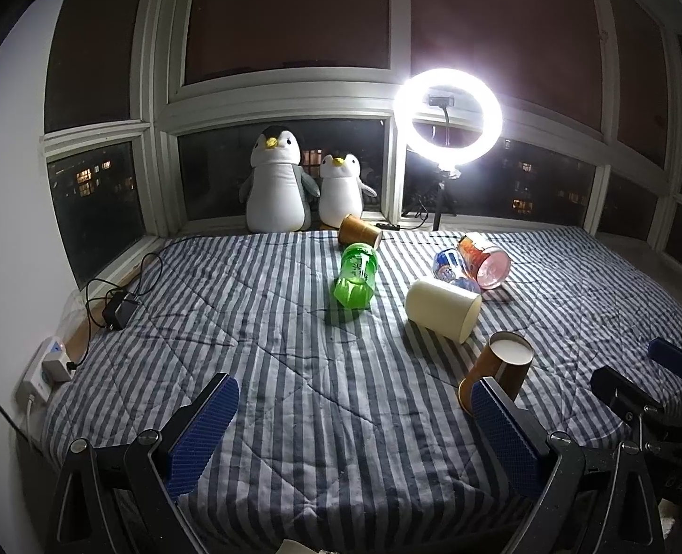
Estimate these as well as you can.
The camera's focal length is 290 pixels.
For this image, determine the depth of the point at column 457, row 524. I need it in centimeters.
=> Around 18.2 cm.
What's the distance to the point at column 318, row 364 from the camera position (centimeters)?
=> Around 35.0 cm.
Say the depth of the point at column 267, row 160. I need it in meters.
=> Around 0.664 m.
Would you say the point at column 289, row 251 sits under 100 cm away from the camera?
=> Yes.
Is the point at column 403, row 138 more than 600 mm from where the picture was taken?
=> Yes.
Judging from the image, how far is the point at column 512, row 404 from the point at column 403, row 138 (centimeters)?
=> Around 77.7 cm.
